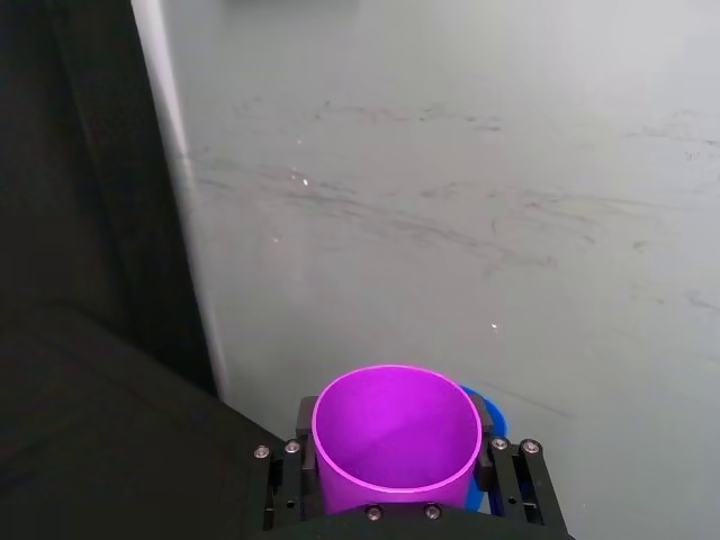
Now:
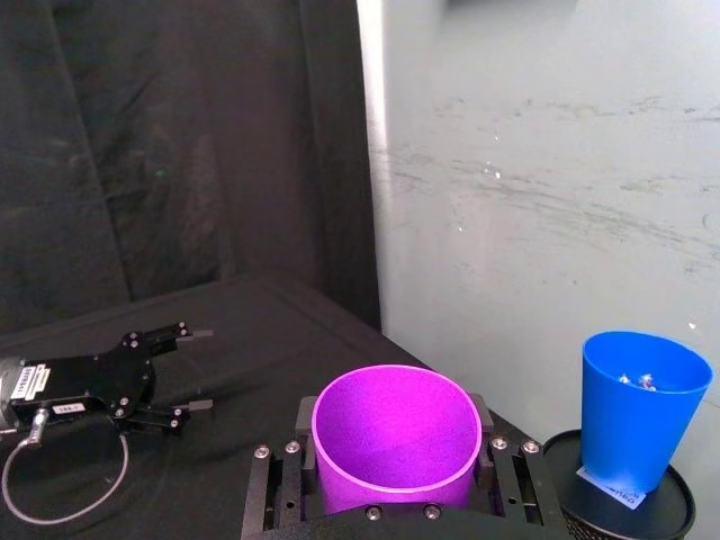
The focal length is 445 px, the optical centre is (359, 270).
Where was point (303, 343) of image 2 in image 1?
[78, 410]
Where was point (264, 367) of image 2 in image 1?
[14, 459]
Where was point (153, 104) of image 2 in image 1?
out of view
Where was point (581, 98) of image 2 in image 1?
[375, 102]
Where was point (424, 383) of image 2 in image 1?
moved
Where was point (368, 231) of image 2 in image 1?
[176, 247]
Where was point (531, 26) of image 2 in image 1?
[319, 22]
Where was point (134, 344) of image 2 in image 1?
out of view
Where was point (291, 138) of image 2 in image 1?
[52, 144]
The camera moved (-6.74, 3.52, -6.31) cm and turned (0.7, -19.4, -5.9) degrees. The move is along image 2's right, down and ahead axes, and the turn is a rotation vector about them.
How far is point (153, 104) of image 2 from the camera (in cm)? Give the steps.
Match in image 1: out of view, so can't triangulate
Depth by eye: about 70.4 cm
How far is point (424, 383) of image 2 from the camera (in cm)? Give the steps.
Match in image 1: it moved, so can't triangulate
Depth by eye: about 15.8 cm
